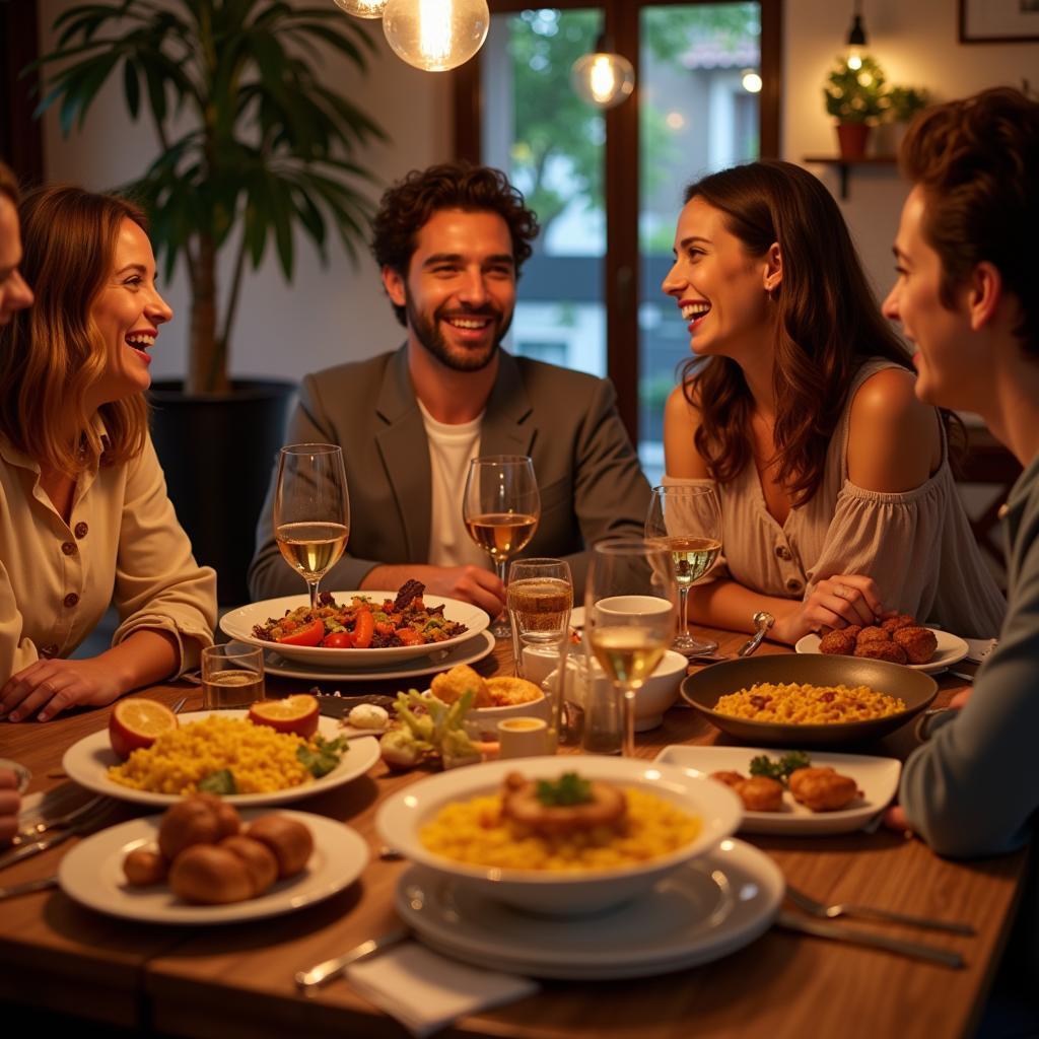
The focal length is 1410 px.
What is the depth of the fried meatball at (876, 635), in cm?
194.3
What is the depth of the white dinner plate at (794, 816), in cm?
150.1
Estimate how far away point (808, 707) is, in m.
1.68
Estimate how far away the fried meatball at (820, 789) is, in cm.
142.7
